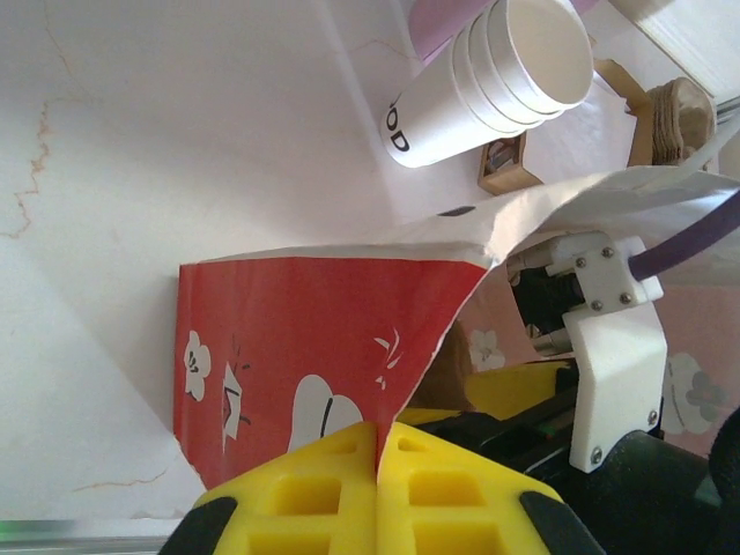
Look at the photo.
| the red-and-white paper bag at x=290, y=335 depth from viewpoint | 12 centimeters. |
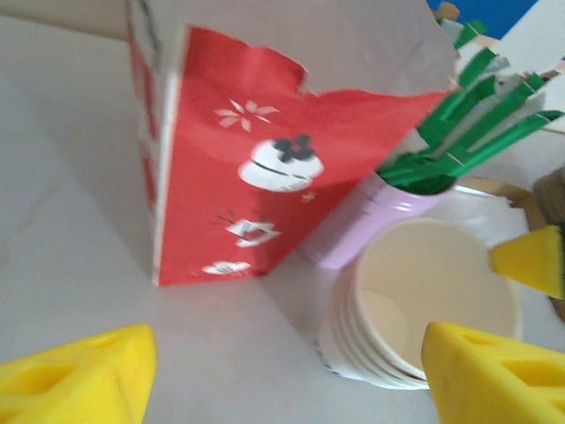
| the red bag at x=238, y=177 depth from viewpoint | 17 centimeters. |
